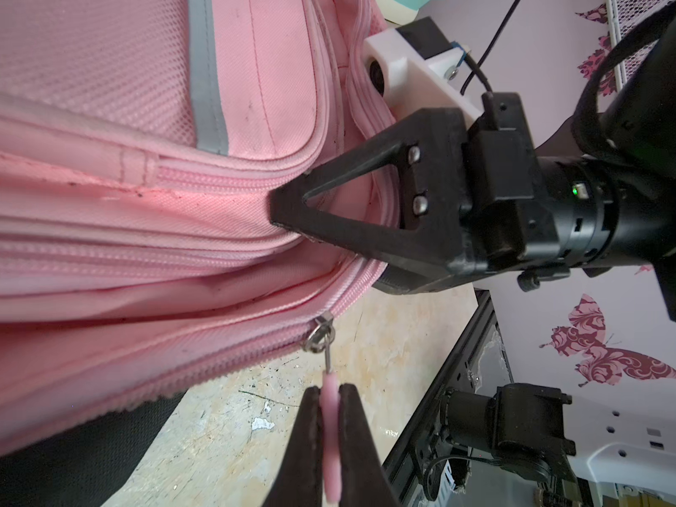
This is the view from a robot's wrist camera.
[request] In three-dimensional space, how far apart are the spot at pixel (x=588, y=226) and the spot at pixel (x=314, y=391)?
(1) 0.073 m (2) 0.134 m
[reply] 2
[request] Is the separation between the spot at pixel (x=588, y=226) and the camera under 0.05 m?
(1) Yes (2) No
[reply] 2
[request] Estimate depth: the spot at pixel (x=427, y=182).
(1) 0.392 m (2) 0.117 m (3) 0.064 m (4) 0.214 m
[reply] 2
[request] Looking at this photo, is the spot at pixel (x=314, y=391) farther from the camera than the spot at pixel (x=371, y=254)?
(1) Yes (2) No
[reply] 2
[request] The spot at pixel (x=421, y=482) is less than 0.23 m from camera, true?
(1) Yes (2) No
[reply] 2
[request] quick q: the spot at pixel (x=350, y=84) under 0.09 m from the cam?
(1) No (2) Yes
[reply] 1
[request] What's the depth to the spot at pixel (x=186, y=270)?
(1) 0.068 m (2) 0.046 m (3) 0.101 m
[reply] 3
